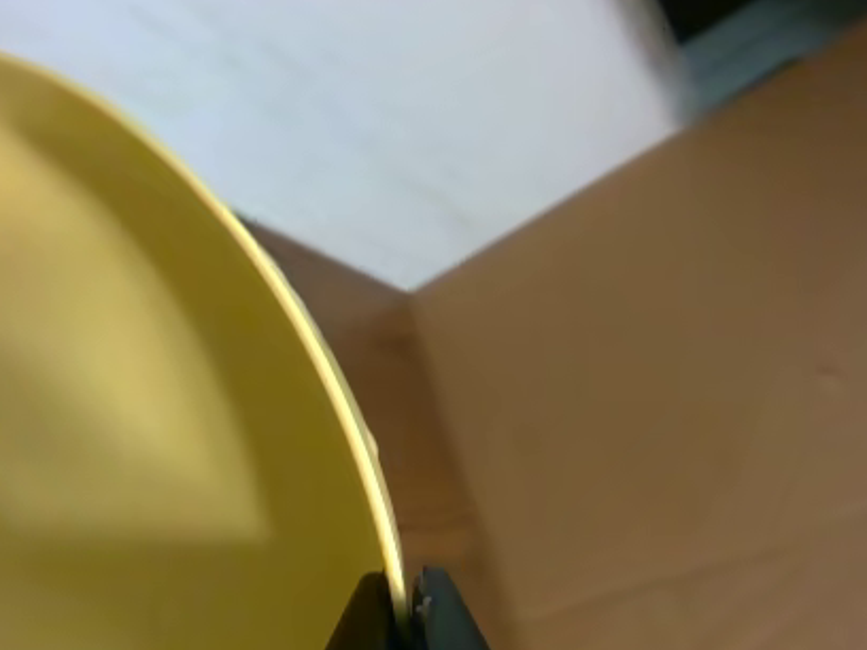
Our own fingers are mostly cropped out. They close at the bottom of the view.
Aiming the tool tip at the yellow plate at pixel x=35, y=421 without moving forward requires 66 mm to the left and 10 mm up.
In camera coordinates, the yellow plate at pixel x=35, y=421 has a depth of 128 mm.
